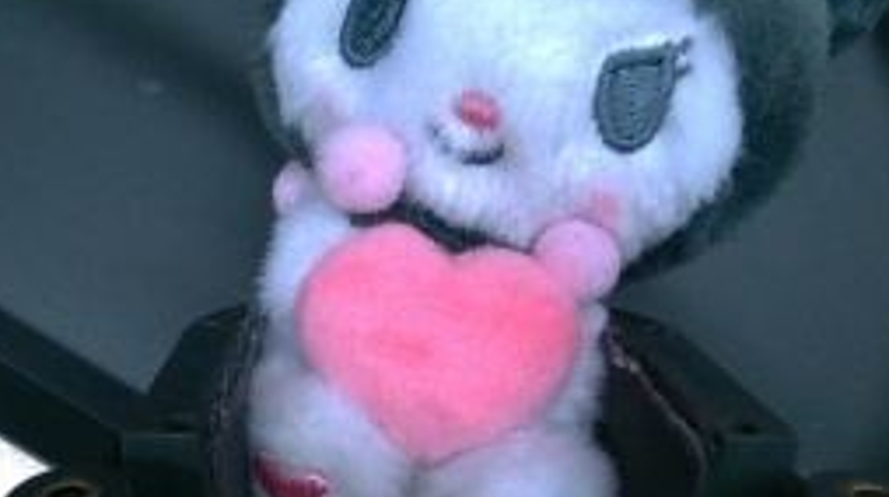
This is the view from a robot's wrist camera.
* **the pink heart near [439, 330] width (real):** 2.5 centimetres
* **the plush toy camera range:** 7.1 centimetres
